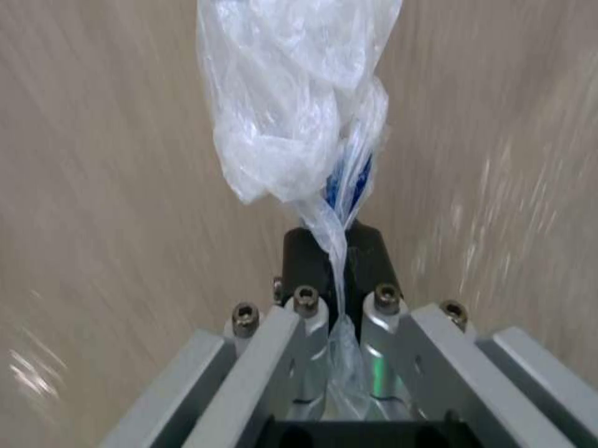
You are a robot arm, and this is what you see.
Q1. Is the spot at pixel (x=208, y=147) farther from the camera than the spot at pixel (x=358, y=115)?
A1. yes

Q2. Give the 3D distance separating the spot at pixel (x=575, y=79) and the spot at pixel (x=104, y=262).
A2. 21.2cm

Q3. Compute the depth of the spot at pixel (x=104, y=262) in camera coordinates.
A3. 13.3cm

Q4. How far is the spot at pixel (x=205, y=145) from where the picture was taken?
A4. 12.7cm

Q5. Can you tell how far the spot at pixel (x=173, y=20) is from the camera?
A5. 12.1cm

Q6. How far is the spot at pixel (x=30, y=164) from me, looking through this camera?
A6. 12.6cm

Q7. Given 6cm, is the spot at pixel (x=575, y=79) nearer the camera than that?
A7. no

